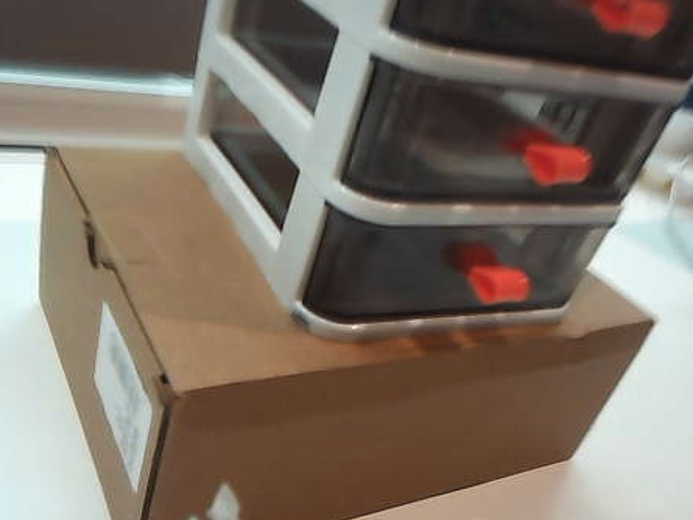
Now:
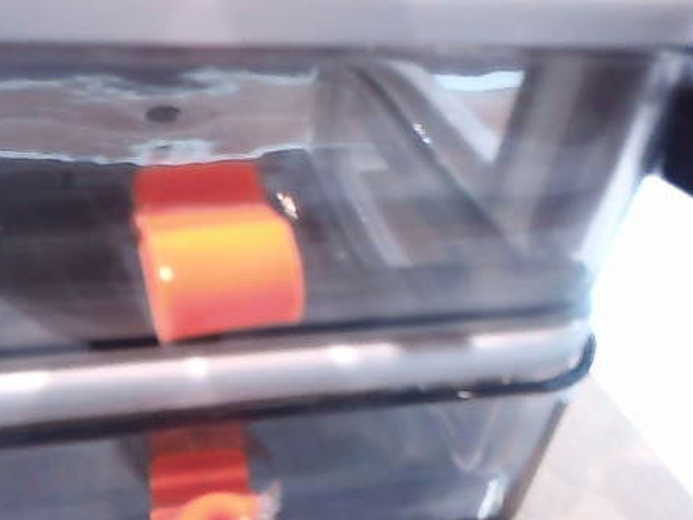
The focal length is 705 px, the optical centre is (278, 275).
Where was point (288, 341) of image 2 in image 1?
[528, 200]
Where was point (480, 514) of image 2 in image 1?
[553, 297]
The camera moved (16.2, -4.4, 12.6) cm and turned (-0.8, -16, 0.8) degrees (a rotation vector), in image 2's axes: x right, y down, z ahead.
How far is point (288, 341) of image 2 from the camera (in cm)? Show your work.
Match in image 1: (528, 200)
Lens distortion: small
Corrected for the turn = (528, 200) rotated by (0.8, 16, -0.8) degrees = (781, 172)
Parallax in x = 781 - 288 = 493 px
Pixels from centre = 781 - 278 = 503 px
Depth = (focal length * move right - pixels from centre * move ahead) / parallax = (705 * 16.2 - 503 * 12.6) / 493 = (11421 - 6337.8) / 493 = 5083.2 / 493 = 10.3 cm
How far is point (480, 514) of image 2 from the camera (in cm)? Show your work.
Match in image 1: (553, 297)
Lens distortion: small
Corrected for the turn = (553, 297) rotated by (0.8, 16, -0.8) degrees = (815, 284)
Parallax in x = 815 - 480 = 335 px
Pixels from centre = 815 - 278 = 537 px
Depth = (focal length * move right - pixels from centre * move ahead) / parallax = (705 * 16.2 - 537 * 12.6) / 335 = (11421 - 6766.2) / 335 = 4654.8 / 335 = 13.9 cm
